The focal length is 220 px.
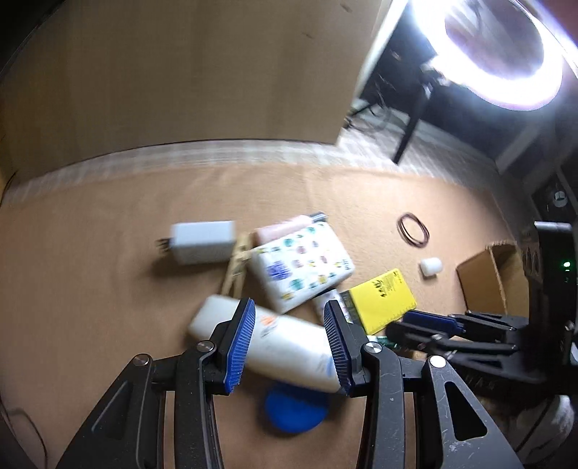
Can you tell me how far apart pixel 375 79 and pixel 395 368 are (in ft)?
1.401

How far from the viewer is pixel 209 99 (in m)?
0.201

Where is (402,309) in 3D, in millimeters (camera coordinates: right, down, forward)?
(118, 67, 205)

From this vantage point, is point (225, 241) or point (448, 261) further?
point (448, 261)

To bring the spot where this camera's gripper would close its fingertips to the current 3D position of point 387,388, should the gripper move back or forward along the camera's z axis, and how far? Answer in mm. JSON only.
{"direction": "back", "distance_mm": 77}

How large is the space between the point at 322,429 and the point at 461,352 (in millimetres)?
125

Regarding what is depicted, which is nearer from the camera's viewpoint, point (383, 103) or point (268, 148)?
point (268, 148)

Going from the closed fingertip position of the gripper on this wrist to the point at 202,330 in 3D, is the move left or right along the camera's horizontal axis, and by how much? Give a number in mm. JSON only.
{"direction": "left", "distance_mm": 62}

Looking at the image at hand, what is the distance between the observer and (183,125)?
216 mm

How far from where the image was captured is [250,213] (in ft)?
0.695

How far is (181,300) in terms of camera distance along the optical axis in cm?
16.0

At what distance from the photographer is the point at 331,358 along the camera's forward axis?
136mm

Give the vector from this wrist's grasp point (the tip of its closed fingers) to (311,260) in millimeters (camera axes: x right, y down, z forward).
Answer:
(17, -23, 43)

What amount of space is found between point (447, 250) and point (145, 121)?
0.439m

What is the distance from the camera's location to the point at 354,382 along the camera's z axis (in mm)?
63

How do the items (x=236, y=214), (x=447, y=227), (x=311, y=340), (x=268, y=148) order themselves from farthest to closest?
(x=447, y=227) → (x=268, y=148) → (x=236, y=214) → (x=311, y=340)

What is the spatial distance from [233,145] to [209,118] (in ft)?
0.155

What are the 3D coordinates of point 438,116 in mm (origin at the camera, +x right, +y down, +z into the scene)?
(415, -363, 440)

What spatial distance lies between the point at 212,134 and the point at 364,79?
274mm

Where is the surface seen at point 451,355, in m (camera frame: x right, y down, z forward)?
(0.104, 0.071, 0.101)

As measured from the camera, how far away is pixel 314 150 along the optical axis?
285mm

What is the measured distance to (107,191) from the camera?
7.15 inches

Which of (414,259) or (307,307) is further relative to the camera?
(414,259)

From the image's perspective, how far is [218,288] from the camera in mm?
173

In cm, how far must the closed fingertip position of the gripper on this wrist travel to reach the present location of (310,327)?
3.8

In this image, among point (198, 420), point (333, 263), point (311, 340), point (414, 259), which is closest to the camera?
point (198, 420)

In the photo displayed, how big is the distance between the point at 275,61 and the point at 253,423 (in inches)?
13.64
